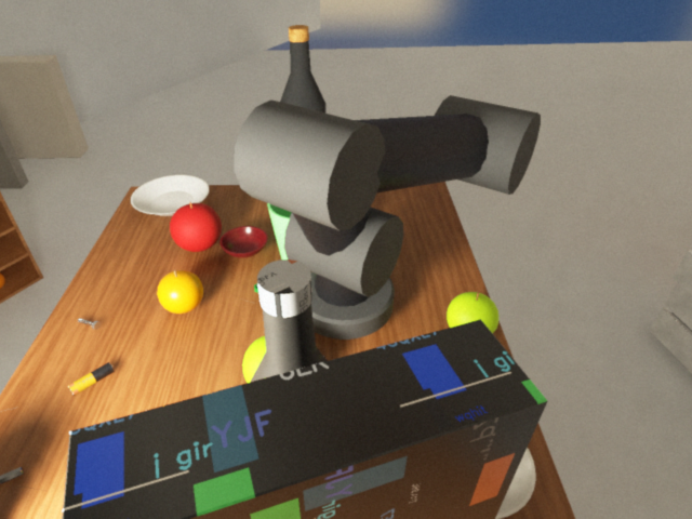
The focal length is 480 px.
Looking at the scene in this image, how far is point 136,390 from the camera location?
563 millimetres

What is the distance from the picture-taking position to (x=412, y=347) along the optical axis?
0.811 feet

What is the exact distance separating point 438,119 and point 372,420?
42.8cm

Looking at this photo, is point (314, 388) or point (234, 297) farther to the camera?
point (234, 297)

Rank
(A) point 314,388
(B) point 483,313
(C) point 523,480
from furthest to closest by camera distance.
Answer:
(B) point 483,313 → (C) point 523,480 → (A) point 314,388

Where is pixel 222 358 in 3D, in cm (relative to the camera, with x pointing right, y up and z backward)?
(-15.7, -12.5, -60.3)

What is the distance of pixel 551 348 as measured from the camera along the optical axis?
1.767 metres

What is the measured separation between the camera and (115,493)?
0.186m

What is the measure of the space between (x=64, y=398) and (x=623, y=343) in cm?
182.3

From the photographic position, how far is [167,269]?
73.9 cm

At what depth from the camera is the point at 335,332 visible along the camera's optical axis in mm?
619

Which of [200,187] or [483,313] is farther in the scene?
[200,187]

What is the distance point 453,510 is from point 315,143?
0.302 meters

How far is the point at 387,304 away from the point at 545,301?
152.0 centimetres

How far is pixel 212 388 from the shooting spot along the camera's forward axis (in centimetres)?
56.7

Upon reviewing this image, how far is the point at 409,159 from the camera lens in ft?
1.691

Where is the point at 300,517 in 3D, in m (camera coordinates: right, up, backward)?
(-0.020, -0.113, -0.210)
